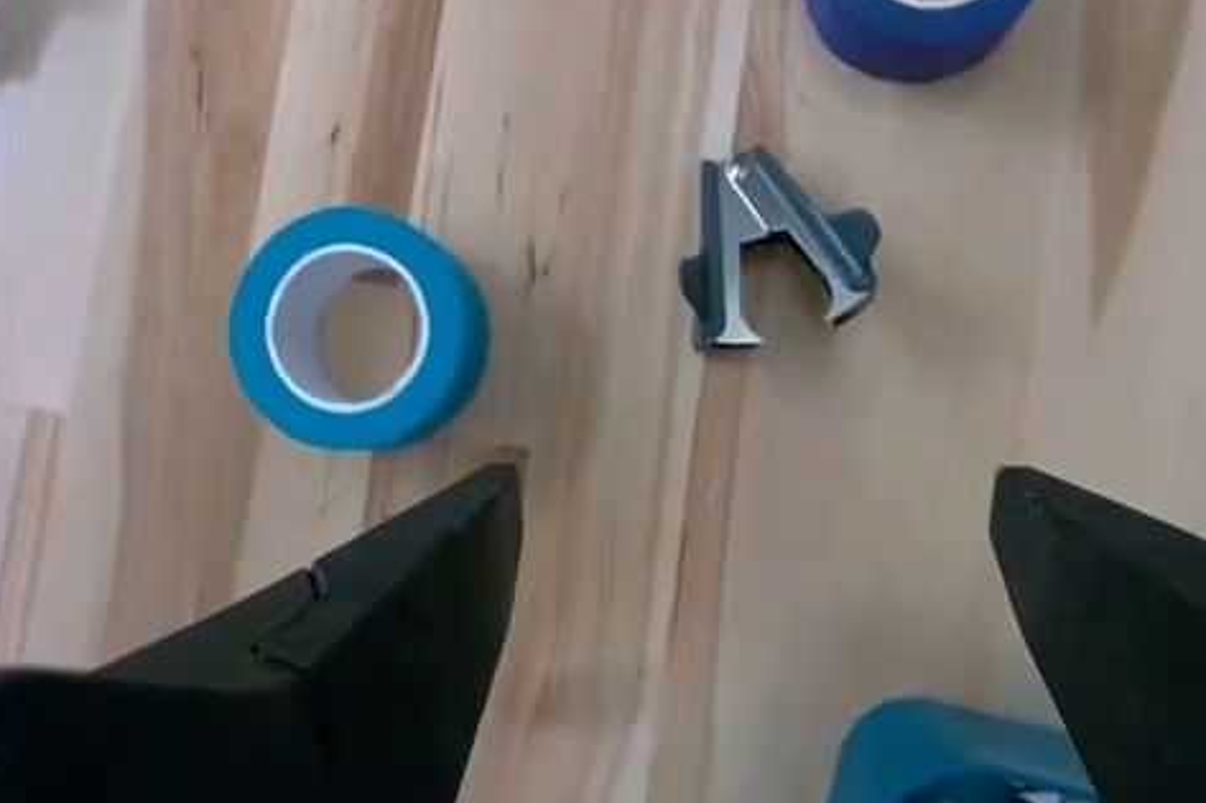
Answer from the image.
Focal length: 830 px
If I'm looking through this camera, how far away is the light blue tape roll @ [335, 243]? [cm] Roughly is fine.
21 centimeters or so.
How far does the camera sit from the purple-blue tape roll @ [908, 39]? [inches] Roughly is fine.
It's about 8 inches away.
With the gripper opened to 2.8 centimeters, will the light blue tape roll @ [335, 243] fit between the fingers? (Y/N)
N
